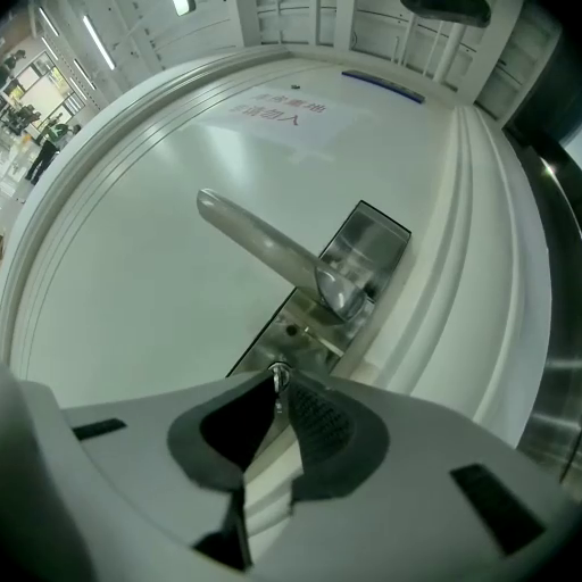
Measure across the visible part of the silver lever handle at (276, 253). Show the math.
Actual size ≈ 2.3 cm
Edge pixels: (268, 266), (288, 237)
Apparent size = √((288 - 268)² + (266 - 237)²) = 35 px
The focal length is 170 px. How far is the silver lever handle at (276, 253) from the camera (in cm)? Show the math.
Depth = focal length · actual size / apparent size = 170 · 2.3 / 35 = 11.2 cm
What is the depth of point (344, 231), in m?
0.161
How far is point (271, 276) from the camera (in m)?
0.159
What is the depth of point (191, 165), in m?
0.218
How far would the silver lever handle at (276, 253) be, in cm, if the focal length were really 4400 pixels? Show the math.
Depth = focal length · actual size / apparent size = 4400 · 2.3 / 35 = 289.1 cm
